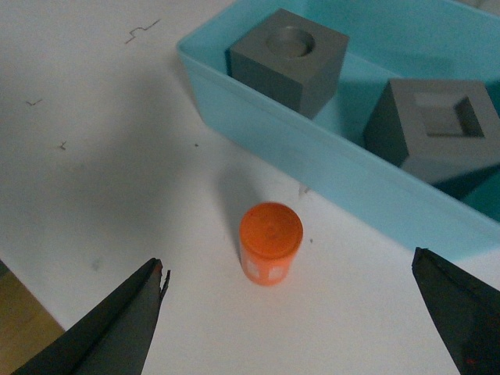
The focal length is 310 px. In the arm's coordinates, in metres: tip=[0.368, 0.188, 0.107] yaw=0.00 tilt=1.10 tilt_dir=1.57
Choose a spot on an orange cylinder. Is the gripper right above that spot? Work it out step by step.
Orange cylinder: at (271, 230)
Where the gripper would land: (254, 340)
Error right in the picture ≈ 0.009 m
Error up in the picture ≈ 0.061 m
Picture right, in the arm's axes = (cos(yaw), sin(yaw)) = (cos(0.00), sin(0.00)) = (1.000, 0.000)
Picture up, in the arm's axes = (-sin(yaw), cos(yaw)) = (0.000, 1.000)
Move = error right · picture right + error up · picture up = 0.009 · (1.000, 0.000) + 0.061 · (0.000, 1.000) = (0.009, 0.061) m
Target = tip + move = (0.368, 0.188) + (0.009, 0.061) = (0.377, 0.249) m
Length of the move = √(0.009² + 0.061²) = 0.062 m
Lined up (within 0.02 m)? 0.062 ≥ 0.02, so no
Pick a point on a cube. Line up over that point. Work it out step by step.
Cube: at (289, 58)
Where the gripper would land: (254, 340)
Error right in the picture ≈ 0.032 m
Error up in the picture ≈ 0.259 m
Picture right, in the arm's axes = (cos(yaw), sin(yaw)) = (cos(0.00), sin(0.00)) = (1.000, 0.000)
Picture up, in the arm's axes = (-sin(yaw), cos(yaw)) = (0.000, 1.000)
Move = error right · picture right + error up · picture up = 0.032 · (1.000, 0.000) + 0.259 · (0.000, 1.000) = (0.032, 0.259) m
Target = tip + move = (0.368, 0.188) + (0.032, 0.259) = (0.400, 0.447) m
Length of the move = √(0.032² + 0.259²) = 0.261 m
Already lined up (within 0.02 m)? 0.261 ≥ 0.02, so no
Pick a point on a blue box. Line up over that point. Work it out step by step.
Blue box: at (431, 39)
Where the gripper would land: (254, 340)
Error right in the picture ≈ 0.196 m
Error up in the picture ≈ 0.301 m
Picture right, in the arm's axes = (cos(yaw), sin(yaw)) = (cos(0.00), sin(0.00)) = (1.000, 0.000)
Picture up, in the arm's axes = (-sin(yaw), cos(yaw)) = (0.000, 1.000)
Move = error right · picture right + error up · picture up = 0.196 · (1.000, 0.000) + 0.301 · (0.000, 1.000) = (0.196, 0.301) m
Target = tip + move = (0.368, 0.188) + (0.196, 0.301) = (0.564, 0.489) m
Length of the move = √(0.196² + 0.301²) = 0.359 m
Already lined up (within 0.02 m)? 0.359 ≥ 0.02, so no
